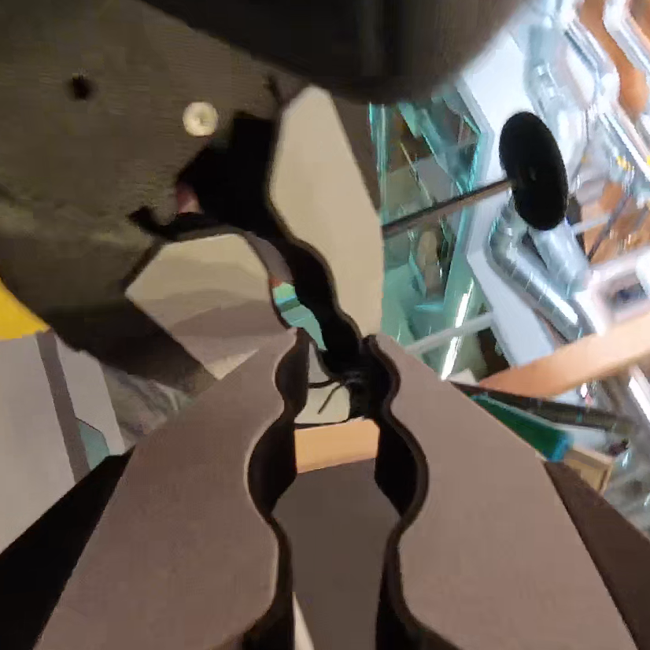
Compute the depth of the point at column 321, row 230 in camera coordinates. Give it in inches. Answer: 6.2 inches.
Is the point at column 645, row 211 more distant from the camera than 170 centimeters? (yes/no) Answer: Yes.
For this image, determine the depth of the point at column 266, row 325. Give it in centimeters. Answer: 15.2 centimeters.
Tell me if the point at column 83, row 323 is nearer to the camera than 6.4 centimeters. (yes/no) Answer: No.
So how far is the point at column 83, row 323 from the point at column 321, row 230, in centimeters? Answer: 6.2 centimeters.
